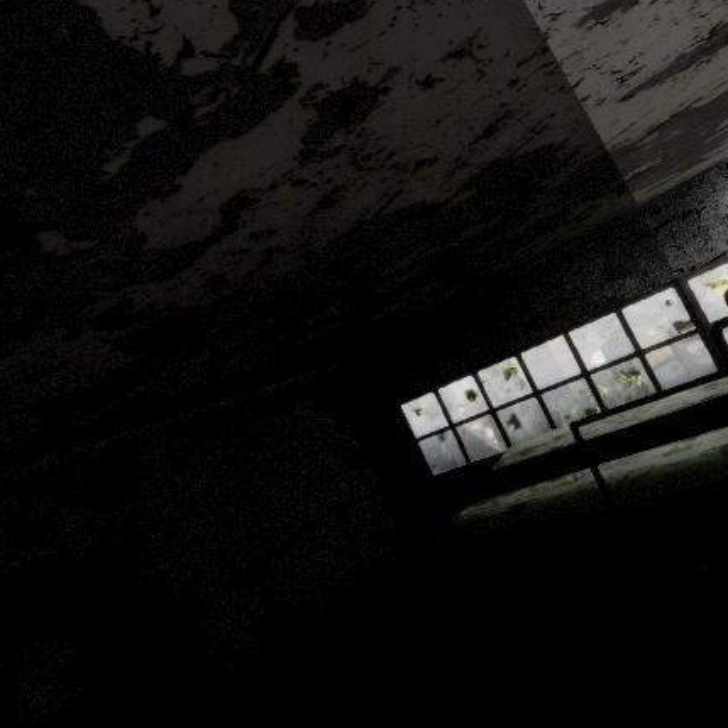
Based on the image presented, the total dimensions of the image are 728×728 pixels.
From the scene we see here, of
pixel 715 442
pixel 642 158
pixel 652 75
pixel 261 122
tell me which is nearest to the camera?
pixel 261 122

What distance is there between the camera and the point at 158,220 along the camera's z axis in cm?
282

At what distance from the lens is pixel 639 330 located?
31623 millimetres

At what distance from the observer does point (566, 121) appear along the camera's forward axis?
13.8 ft

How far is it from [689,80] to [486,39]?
3.19 meters

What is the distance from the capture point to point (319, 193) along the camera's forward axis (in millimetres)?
3419

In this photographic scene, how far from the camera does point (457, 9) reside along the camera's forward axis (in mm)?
2210

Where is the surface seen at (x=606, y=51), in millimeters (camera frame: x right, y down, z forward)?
(1494, -1942, 3289)

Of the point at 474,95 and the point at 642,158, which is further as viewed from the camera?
the point at 642,158

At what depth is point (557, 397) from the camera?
127ft

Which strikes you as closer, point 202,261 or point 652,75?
point 202,261

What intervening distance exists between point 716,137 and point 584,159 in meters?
3.93

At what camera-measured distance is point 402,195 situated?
4172 mm

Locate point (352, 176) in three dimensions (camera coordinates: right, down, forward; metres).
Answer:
(-0.07, -1.21, 3.40)

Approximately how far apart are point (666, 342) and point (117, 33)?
13486 millimetres

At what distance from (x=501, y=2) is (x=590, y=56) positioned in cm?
126

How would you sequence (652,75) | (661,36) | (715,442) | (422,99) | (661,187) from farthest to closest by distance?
(661,187)
(715,442)
(652,75)
(661,36)
(422,99)

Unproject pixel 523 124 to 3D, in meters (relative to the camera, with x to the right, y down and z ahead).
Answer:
(1.15, -1.75, 3.86)

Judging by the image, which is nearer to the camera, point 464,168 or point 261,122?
point 261,122

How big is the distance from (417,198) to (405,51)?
210 cm

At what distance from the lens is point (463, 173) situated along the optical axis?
4.32 metres

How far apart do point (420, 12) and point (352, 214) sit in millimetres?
1999

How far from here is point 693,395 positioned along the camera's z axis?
417 inches
